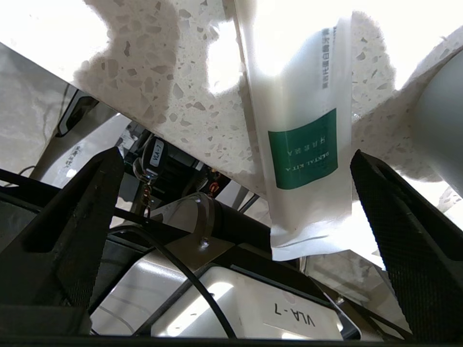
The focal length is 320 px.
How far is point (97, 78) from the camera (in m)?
0.106
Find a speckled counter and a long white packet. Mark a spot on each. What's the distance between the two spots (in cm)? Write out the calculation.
Speckled counter: pixel (173, 96), depth ≈ 11.3 cm
Long white packet: pixel (304, 145), depth ≈ 11.6 cm
Difference in the image plane ≈ 5.1 cm
Depth difference = 11.6 - 11.3 = 0.3 cm
Total distance = √(difference in the image plane² + depth difference²) = √(5.1² + 0.3²) = 5.1 cm
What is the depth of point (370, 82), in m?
0.120
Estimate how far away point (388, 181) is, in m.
0.100
